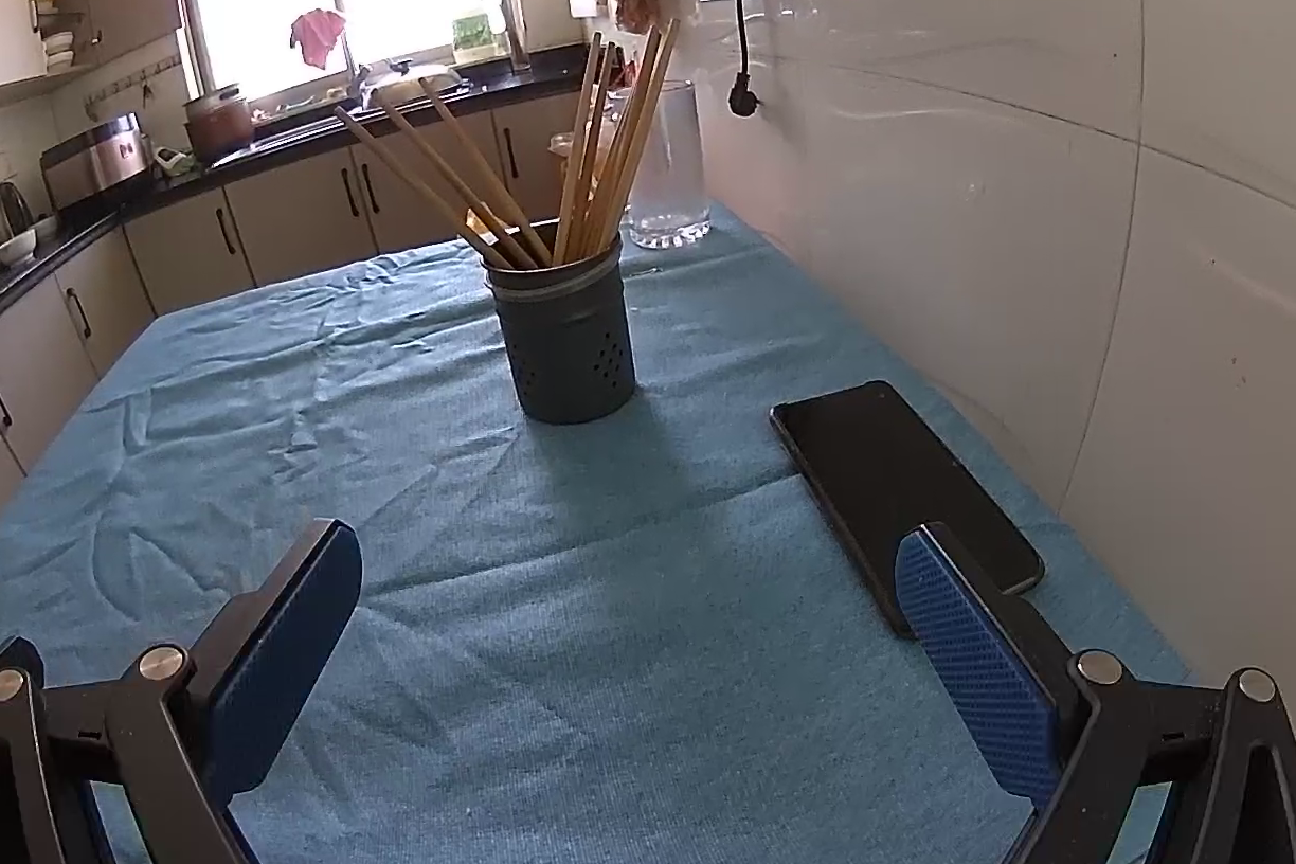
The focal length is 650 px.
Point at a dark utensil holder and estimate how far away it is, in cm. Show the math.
Location: (560, 319)
Opposite edges: (507, 352), (628, 322)
Size in the image = √((628 - 507)² + (352 - 322)²) = 125 px
Real size ≈ 7.2 cm
Distance = focal length × real size / size in the image = 650 × 7.2 / 125 = 37.4 cm
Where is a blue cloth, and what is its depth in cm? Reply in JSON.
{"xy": [613, 711], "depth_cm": 21.4}
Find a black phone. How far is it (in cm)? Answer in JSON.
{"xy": [878, 467], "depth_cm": 29.7}
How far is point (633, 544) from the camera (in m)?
0.29
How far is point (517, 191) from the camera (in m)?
1.61
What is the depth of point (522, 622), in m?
0.26
